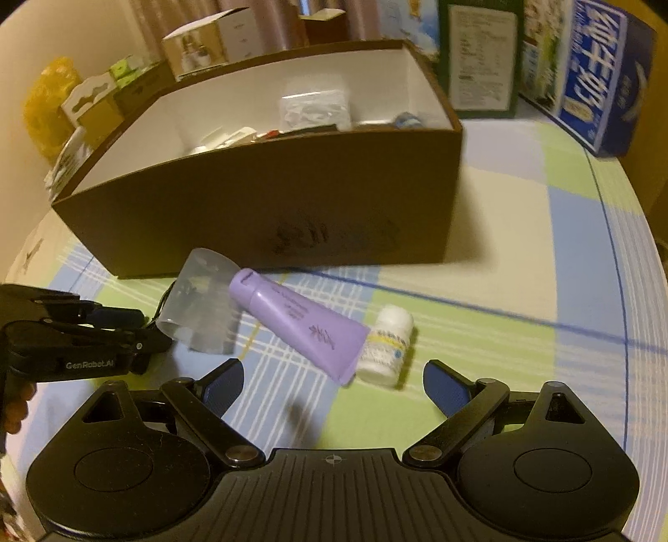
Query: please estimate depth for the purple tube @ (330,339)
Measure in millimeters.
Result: Its depth is about 206 millimeters.
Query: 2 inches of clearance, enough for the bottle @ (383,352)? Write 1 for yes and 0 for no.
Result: 1
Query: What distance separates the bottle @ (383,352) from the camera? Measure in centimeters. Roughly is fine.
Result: Estimated at 18 centimeters.
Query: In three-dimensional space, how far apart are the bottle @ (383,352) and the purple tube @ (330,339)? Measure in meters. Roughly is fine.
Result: ~0.04 meters
